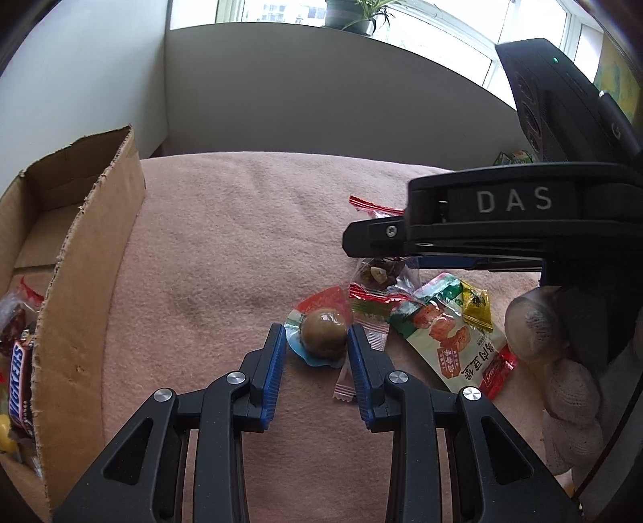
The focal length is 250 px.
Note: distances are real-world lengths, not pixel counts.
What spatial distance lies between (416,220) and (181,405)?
0.316 feet

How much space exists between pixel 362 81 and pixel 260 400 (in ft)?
2.251

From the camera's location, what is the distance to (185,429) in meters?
0.062

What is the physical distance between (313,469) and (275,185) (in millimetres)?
208

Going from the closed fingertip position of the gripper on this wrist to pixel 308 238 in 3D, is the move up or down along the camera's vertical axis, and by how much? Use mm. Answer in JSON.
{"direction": "up", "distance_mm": 55}

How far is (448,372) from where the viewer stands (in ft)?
0.401

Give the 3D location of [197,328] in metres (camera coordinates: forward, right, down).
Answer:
(0.123, -0.066, 0.034)

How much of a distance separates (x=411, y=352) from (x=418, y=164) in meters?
0.743

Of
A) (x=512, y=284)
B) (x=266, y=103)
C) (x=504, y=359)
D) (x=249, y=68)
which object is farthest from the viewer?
(x=266, y=103)

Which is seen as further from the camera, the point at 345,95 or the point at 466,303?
the point at 345,95

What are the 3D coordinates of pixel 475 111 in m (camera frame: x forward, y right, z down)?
(0.550, 0.505, -0.496)

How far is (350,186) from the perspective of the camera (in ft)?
0.734

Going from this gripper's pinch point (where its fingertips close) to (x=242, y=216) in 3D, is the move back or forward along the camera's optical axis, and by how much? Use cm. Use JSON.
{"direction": "forward", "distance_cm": 4.7}

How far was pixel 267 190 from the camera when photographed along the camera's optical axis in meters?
0.201

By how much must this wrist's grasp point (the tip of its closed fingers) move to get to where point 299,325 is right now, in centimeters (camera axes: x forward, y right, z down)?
(0.2, -0.9, -0.3)

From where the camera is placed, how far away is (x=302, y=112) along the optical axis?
0.556 metres

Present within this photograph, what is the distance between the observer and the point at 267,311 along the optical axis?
0.138 metres

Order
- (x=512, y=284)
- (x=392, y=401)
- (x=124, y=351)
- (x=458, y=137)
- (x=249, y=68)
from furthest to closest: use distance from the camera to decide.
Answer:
(x=458, y=137) → (x=249, y=68) → (x=512, y=284) → (x=124, y=351) → (x=392, y=401)

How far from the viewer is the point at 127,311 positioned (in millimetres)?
116

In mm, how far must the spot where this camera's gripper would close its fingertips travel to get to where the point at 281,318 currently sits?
22

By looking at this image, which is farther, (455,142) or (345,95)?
(455,142)

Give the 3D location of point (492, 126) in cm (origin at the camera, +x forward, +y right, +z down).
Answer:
(58.6, 60.3, -48.2)

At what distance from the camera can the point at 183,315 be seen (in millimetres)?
125

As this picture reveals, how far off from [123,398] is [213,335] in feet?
0.221

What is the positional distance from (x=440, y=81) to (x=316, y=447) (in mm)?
805

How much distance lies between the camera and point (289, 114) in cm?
55.6
